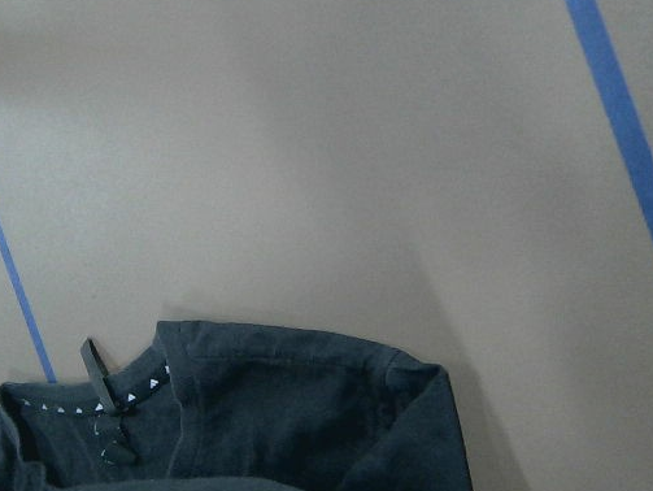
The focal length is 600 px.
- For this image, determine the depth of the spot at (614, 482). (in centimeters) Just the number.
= 24.5
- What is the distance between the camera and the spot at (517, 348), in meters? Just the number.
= 0.260
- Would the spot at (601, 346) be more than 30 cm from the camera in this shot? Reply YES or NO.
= NO
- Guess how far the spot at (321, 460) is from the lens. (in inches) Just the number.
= 12.4
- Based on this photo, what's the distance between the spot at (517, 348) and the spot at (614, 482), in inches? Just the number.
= 2.6
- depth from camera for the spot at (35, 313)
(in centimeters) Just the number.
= 43.1
